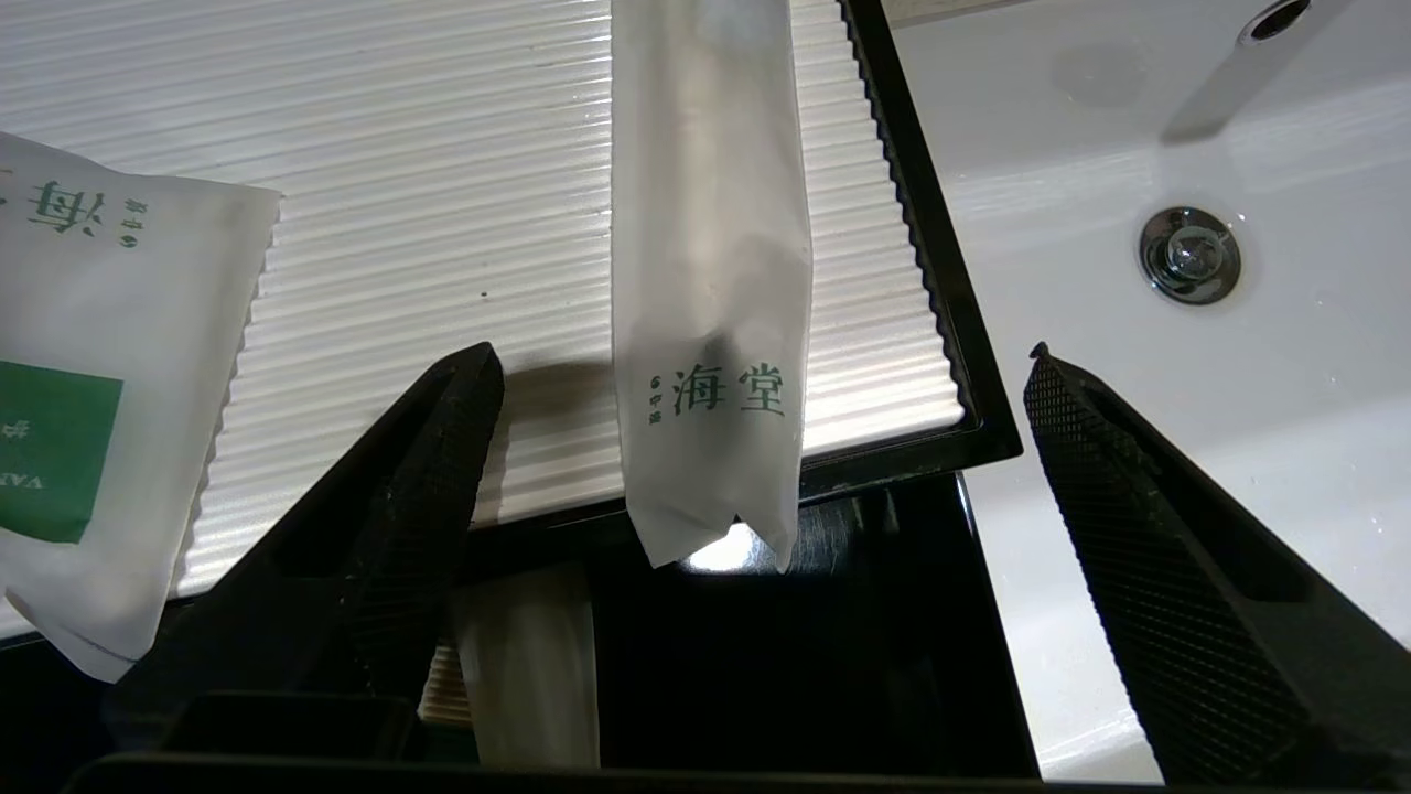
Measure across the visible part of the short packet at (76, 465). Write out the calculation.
Physical size: about 7.7 cm
Endpoints: (41, 632), (138, 176)
Size in pixels = sqrt((138 - 41)^2 + (632 - 176)^2) = 466 px
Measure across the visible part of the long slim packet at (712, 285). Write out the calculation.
Physical size: about 3.8 cm
Endpoints: (613, 285), (811, 285)
Size in pixels = 811 - 613 = 198 px
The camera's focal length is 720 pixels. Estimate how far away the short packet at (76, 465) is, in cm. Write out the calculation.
Distance = focal length * physical size / size in pixels = 720 * 7.7 / 466 = 11.9 cm
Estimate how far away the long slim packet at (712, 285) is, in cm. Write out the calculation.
Distance = focal length * physical size / size in pixels = 720 * 3.8 / 198 = 13.8 cm
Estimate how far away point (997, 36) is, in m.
0.310
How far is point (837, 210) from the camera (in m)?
0.150
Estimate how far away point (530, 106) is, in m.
0.150
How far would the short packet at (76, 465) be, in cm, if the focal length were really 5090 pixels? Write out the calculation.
Distance = focal length * physical size / size in pixels = 5090 * 7.7 / 466 = 84.1 cm
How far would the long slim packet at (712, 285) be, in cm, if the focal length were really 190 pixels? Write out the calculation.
Distance = focal length * physical size / size in pixels = 190 * 3.8 / 198 = 3.6 cm
